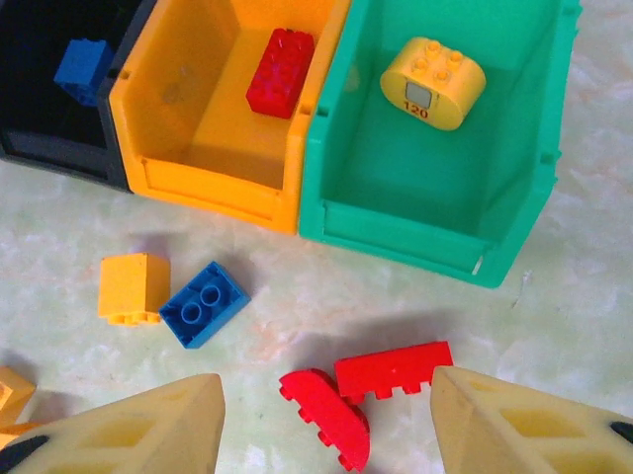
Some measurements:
Drag the square yellow-orange plastic brick at x=135, y=278 horizontally toward the nearest side edge of the frame. Which of its sides is at the back, right or left? right
A gripper heading camera-left to come level with the square yellow-orange plastic brick at x=135, y=278 halts here. Which error is this, stopped short or overshot? stopped short
